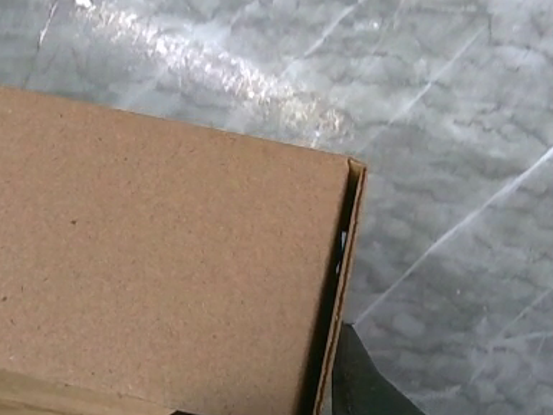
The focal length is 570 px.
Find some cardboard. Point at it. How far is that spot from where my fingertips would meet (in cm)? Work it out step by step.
Where the fingertips would meet: pixel (312, 337), depth ≈ 14.9 cm
Cardboard: pixel (84, 247), depth ≈ 9.3 cm
Ahead = object depth - fingertip depth = 9.3 - 14.9 = -5.6 cm
Right of the fingertips ≈ -3.6 cm
Down from the fingertips ≈ -2.2 cm
Distance = sqrt(ahead^2 + right^2 + down^2) = sqrt((-5.6)^2 + (-3.6)^2 + (-2.2)^2) = 7.0 cm
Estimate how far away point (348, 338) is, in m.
0.131
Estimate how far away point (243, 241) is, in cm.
9.4
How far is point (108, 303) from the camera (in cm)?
9.0
